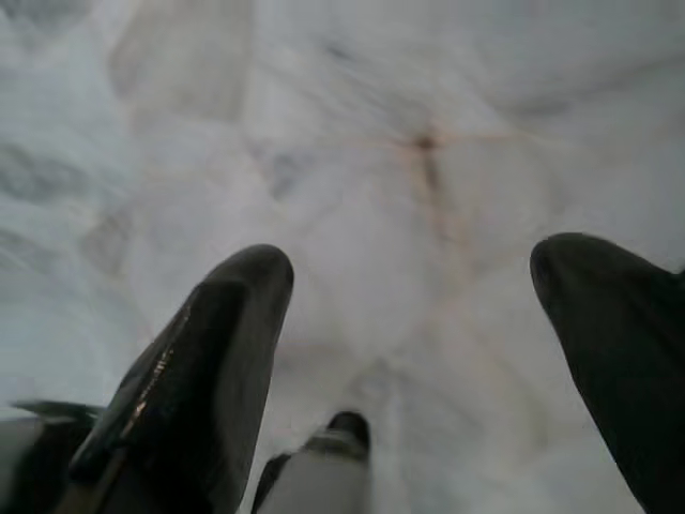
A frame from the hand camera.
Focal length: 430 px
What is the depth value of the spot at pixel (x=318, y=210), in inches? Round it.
28in, roughly.
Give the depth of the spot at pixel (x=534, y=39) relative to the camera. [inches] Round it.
Around 34in.
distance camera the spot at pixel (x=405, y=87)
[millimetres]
It's roughly 811mm from the lens.
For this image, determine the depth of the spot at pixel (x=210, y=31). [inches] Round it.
33in from the camera.
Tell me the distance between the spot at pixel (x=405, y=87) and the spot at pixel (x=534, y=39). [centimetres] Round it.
About 29cm, straight-line.
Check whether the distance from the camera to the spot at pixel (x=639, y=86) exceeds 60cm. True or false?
true
